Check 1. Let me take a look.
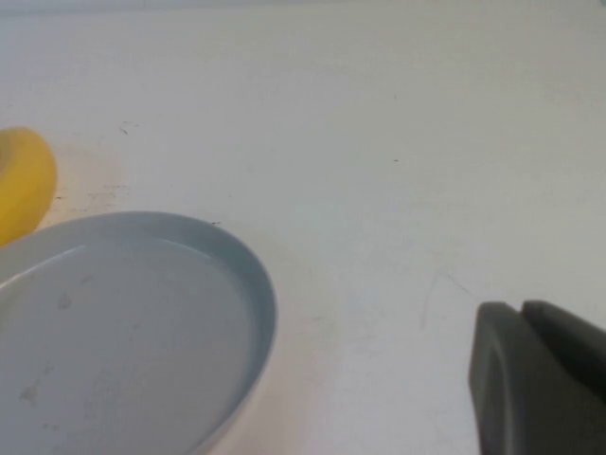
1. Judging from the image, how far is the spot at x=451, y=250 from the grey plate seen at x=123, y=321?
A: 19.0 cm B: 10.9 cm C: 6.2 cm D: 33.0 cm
A
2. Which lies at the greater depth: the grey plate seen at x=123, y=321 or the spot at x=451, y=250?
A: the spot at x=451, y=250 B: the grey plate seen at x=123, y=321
A
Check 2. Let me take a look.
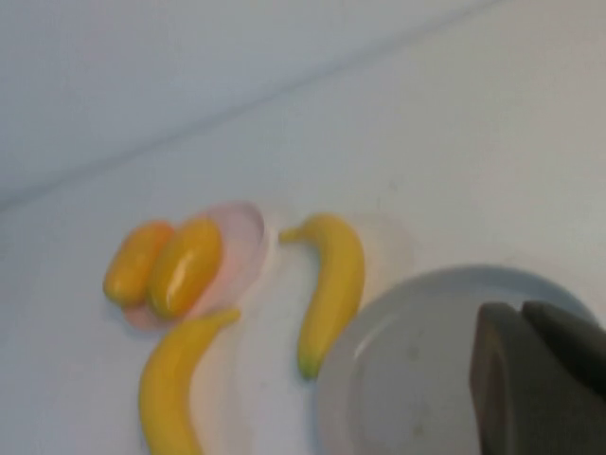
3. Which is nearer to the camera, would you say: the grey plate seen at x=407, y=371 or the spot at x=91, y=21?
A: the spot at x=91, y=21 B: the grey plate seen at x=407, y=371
B
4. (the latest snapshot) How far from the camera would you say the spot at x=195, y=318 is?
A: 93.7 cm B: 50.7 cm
B
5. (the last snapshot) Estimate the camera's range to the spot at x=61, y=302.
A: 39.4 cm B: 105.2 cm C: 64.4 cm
C
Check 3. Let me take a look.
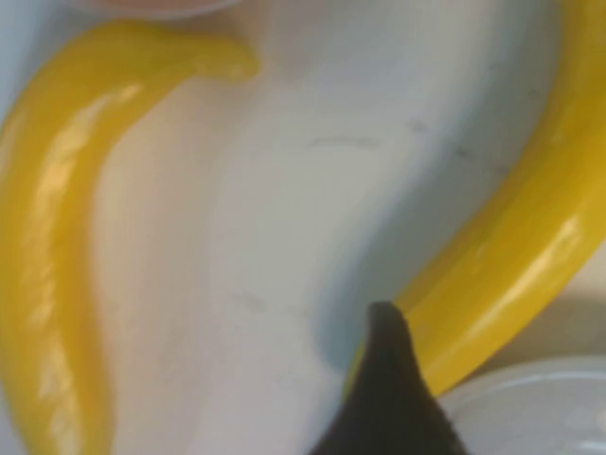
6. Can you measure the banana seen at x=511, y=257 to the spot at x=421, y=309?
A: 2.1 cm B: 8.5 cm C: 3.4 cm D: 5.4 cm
C
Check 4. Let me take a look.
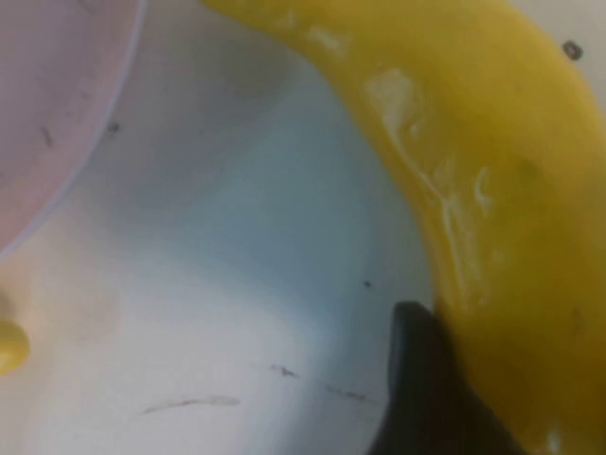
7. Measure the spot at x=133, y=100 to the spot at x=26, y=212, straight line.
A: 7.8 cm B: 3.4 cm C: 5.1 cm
B
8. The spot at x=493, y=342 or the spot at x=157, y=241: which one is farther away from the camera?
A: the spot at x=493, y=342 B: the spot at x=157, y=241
B
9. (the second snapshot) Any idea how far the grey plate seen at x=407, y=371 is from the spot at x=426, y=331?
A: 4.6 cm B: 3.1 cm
B
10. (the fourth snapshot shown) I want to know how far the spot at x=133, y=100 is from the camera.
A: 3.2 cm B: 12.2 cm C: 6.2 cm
B
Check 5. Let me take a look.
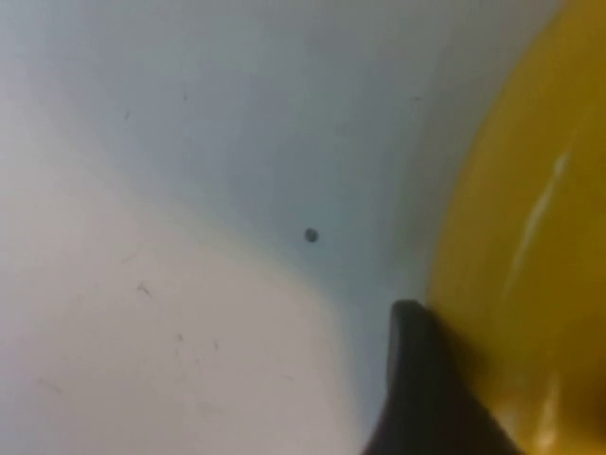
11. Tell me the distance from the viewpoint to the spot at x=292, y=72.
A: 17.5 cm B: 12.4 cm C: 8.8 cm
B
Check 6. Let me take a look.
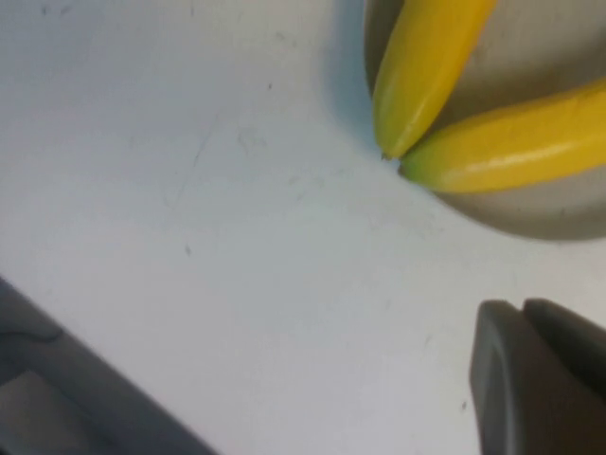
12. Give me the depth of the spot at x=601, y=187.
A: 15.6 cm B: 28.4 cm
B
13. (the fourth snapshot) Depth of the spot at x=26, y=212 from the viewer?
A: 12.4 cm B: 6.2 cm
A
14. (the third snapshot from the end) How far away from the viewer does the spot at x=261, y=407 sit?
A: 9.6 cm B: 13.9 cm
B
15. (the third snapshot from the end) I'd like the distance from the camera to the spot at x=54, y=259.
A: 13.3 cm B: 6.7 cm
A
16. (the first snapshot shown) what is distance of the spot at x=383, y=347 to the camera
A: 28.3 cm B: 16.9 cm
A
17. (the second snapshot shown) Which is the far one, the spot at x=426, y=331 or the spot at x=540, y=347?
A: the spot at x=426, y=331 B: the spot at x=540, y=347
A
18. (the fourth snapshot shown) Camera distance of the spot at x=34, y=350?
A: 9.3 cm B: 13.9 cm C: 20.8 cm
B
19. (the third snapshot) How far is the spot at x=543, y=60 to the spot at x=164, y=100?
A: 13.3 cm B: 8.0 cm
A
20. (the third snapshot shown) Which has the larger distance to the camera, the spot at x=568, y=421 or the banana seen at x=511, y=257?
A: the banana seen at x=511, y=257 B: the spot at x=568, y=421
B
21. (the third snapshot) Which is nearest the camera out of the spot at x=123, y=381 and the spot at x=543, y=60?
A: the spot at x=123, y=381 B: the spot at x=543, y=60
B
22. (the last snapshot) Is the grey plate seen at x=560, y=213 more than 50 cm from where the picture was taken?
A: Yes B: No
B
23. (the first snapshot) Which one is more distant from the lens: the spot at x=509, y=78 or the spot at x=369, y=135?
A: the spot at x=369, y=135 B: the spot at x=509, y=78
B
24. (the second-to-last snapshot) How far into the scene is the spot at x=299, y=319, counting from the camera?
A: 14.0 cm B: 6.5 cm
A
